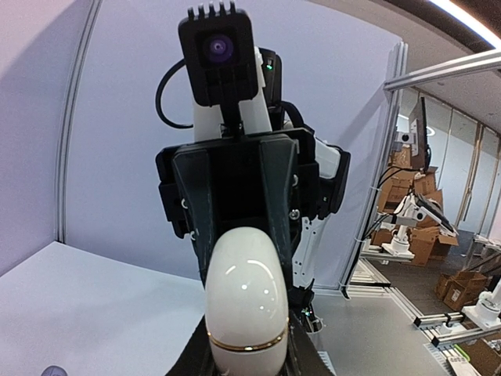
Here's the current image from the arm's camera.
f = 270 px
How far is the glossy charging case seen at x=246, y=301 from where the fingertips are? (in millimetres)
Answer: 39 mm
